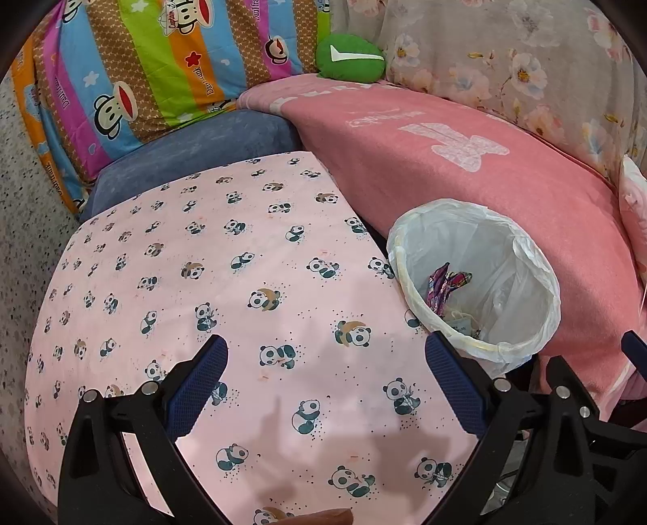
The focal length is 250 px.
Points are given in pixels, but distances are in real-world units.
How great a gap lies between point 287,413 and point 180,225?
0.333m

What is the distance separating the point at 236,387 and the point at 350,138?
540 millimetres

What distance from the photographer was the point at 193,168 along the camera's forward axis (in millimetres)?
609

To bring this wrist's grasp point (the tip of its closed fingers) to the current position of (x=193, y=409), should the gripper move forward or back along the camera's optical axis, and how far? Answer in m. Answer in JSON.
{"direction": "back", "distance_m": 0.058}

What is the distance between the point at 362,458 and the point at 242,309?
0.630 feet

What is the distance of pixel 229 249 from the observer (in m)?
0.319

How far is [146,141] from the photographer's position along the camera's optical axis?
28.88 inches

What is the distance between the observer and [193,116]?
81.5 centimetres

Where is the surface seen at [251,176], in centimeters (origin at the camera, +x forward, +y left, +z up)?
(44.8, 14.1, 16.7)

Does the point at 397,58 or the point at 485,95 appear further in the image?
the point at 397,58

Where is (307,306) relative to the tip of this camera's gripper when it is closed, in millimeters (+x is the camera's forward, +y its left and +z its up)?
(128, 17, -12)

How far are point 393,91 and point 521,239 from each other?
33.78 inches

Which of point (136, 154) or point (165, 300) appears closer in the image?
point (165, 300)

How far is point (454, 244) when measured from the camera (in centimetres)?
39.5

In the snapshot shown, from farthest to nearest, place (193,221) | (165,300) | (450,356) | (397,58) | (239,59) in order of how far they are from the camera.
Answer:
1. (397,58)
2. (239,59)
3. (193,221)
4. (165,300)
5. (450,356)

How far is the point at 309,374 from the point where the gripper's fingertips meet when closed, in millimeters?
107

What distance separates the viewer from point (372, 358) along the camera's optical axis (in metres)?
0.218

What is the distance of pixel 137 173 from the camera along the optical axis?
542mm

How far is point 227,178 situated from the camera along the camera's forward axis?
0.451m

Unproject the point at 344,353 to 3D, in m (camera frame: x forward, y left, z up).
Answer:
(0.224, -0.019, -0.086)

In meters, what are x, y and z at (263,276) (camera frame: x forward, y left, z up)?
(0.287, 0.072, -0.017)

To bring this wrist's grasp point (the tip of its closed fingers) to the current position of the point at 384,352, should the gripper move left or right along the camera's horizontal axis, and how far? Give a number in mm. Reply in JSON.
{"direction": "right", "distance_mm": 58}

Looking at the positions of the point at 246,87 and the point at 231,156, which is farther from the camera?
the point at 246,87

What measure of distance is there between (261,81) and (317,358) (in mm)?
1173

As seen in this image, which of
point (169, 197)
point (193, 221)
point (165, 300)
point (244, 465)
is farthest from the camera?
point (169, 197)

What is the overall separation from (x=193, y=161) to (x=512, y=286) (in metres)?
0.812

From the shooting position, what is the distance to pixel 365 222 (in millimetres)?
642
